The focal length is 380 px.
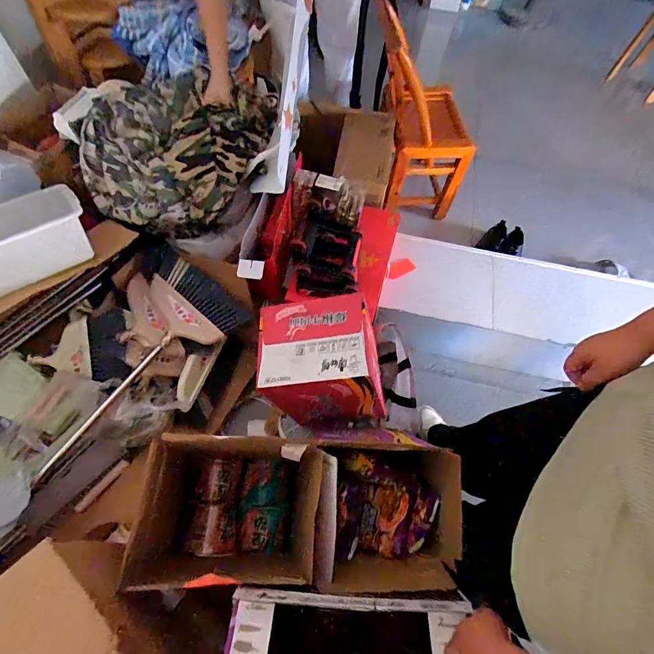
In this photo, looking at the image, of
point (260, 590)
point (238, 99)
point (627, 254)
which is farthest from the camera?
point (627, 254)

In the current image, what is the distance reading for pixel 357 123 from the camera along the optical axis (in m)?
1.33

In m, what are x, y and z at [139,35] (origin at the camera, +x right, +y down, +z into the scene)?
(-0.501, -0.779, 1.027)

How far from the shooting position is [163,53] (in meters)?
1.03

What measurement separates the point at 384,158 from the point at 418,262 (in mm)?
427

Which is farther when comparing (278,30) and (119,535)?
(278,30)

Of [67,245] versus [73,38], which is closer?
[67,245]

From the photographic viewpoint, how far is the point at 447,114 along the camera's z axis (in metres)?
1.55

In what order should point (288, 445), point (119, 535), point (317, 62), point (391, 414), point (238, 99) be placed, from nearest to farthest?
point (288, 445)
point (119, 535)
point (238, 99)
point (391, 414)
point (317, 62)

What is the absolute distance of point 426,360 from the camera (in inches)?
52.51

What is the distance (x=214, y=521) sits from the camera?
931mm

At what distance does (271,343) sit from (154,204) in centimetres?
45.8

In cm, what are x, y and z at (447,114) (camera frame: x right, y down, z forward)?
(48.3, -85.6, 154.6)

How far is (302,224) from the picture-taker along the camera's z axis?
1106 millimetres

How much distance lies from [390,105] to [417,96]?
95 mm

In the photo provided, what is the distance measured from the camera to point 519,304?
48.44 inches

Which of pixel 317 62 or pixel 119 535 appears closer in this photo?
pixel 119 535

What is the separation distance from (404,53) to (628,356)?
1.00m

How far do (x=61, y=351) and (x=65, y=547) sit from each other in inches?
23.53

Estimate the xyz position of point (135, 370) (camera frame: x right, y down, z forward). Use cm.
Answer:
(-47.9, 10.8, 96.0)

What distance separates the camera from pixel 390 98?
1.28 m

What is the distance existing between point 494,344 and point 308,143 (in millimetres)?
985

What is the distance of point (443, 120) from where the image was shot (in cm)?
156.2
